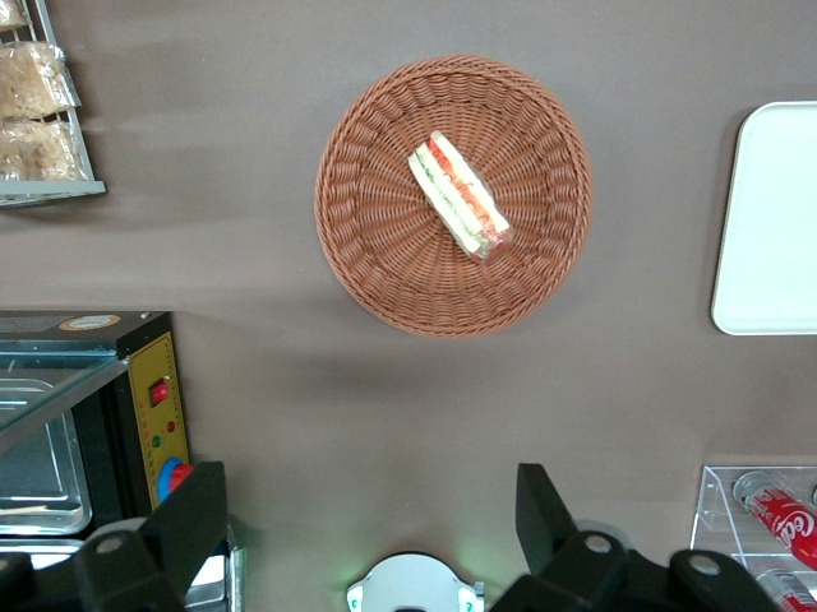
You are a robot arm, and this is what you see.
The gripper tips — how far from the basket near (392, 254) in cm? Number only.
44.0
